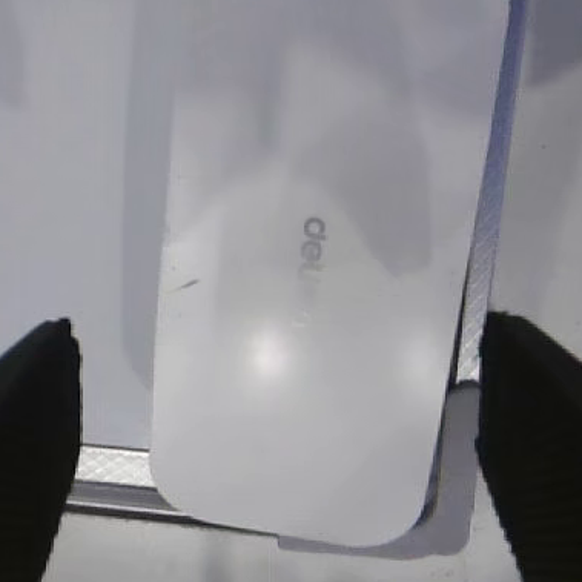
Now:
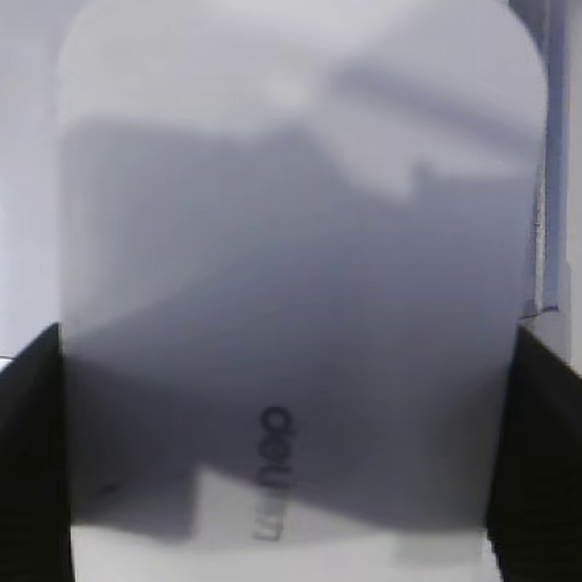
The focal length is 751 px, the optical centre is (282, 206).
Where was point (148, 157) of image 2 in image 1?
out of view
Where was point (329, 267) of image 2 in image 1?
out of view
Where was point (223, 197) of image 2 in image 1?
out of view
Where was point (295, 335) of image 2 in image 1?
out of view
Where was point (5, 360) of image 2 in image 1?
out of view
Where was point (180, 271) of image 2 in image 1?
out of view
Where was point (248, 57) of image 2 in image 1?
out of view
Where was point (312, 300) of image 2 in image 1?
out of view
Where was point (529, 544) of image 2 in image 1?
on the gripper
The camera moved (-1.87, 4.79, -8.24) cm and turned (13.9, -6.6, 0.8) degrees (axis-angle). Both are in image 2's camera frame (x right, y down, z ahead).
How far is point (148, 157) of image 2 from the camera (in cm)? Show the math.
Same point in image 1: out of view, so can't triangulate
Depth by eye ~ 9.7 cm
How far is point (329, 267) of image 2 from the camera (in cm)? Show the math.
Same point in image 1: out of view, so can't triangulate
Depth by eye ~ 9.9 cm
